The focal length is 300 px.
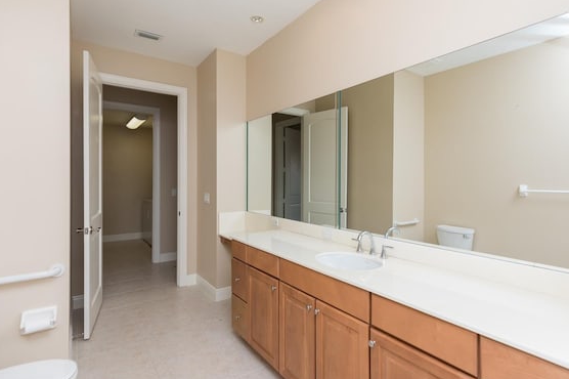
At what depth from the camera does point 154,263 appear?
496 centimetres

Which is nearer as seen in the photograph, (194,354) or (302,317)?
(302,317)

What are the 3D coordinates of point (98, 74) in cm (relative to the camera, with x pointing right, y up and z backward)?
(-184, 115, -309)

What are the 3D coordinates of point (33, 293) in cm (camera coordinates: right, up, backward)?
(-133, -55, -170)

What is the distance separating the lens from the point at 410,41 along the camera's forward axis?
1702mm

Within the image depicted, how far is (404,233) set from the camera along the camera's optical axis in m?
1.81

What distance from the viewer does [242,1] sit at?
2445 mm

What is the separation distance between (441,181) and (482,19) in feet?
2.63

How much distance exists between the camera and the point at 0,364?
1637 millimetres

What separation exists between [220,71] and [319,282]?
266 centimetres

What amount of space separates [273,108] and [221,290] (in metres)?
2.03

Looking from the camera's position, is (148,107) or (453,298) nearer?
(453,298)

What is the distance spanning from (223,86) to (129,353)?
8.61ft

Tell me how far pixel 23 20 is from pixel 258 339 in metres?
2.33

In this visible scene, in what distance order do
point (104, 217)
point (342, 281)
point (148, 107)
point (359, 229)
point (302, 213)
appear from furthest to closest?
point (104, 217) → point (148, 107) → point (302, 213) → point (359, 229) → point (342, 281)

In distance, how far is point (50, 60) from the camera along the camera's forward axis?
67.8 inches

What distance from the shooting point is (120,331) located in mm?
2764

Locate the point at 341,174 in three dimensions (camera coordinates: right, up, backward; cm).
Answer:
(44, 11, -229)

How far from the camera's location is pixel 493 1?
1.33 metres

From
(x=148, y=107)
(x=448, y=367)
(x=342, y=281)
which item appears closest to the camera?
(x=448, y=367)

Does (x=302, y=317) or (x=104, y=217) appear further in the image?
(x=104, y=217)

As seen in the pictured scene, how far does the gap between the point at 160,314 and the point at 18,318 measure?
1531mm

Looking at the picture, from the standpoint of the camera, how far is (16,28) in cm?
163
